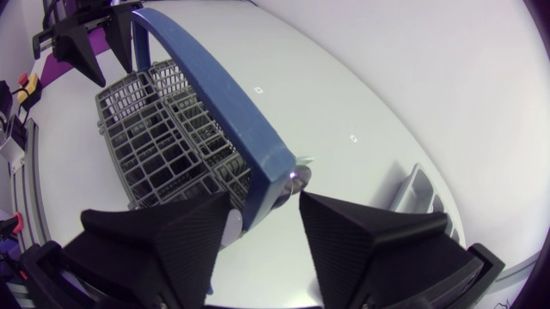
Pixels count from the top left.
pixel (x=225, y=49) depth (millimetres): 462
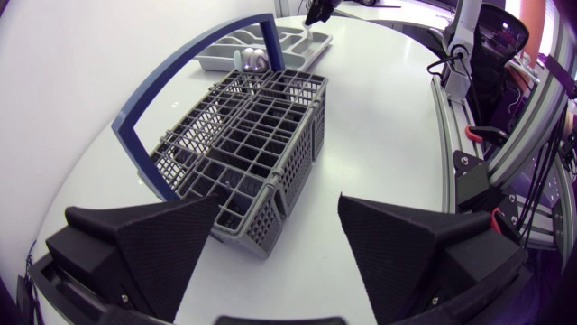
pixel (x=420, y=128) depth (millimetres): 327
